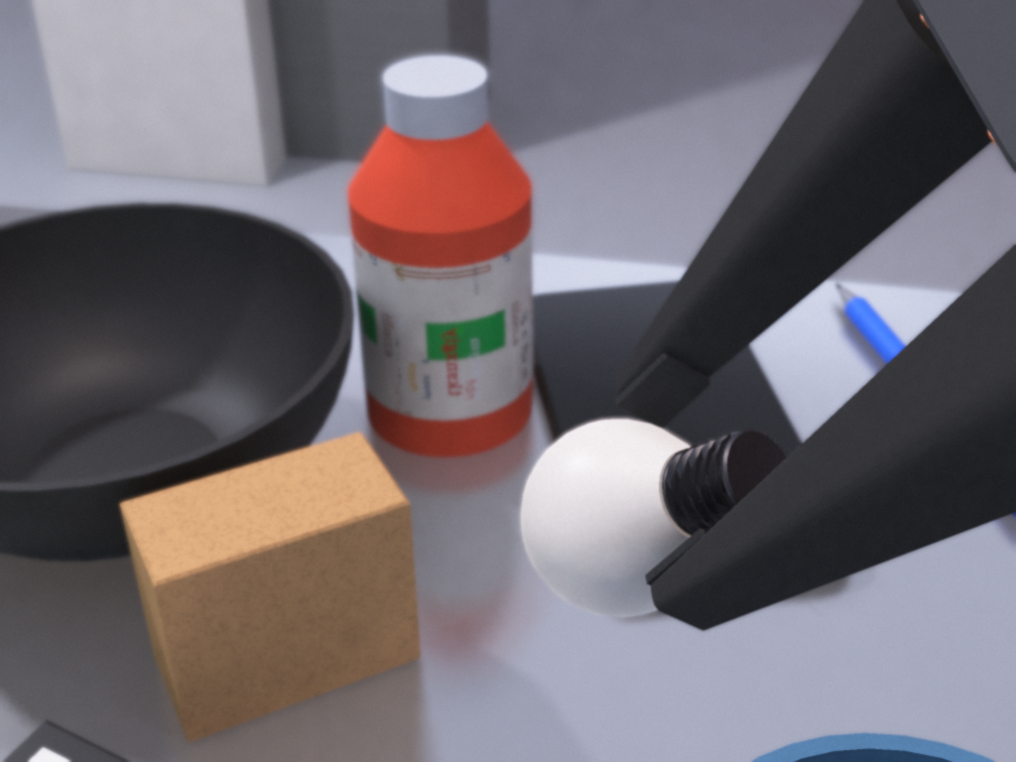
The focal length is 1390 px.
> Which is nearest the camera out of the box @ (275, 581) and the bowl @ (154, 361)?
the box
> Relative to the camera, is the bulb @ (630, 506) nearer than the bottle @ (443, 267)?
yes
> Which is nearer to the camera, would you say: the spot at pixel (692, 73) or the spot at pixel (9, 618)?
the spot at pixel (9, 618)
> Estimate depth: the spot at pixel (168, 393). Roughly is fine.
approximately 467mm
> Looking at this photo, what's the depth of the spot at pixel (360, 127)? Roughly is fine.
approximately 2232mm
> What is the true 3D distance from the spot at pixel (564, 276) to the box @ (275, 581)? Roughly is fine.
approximately 233mm
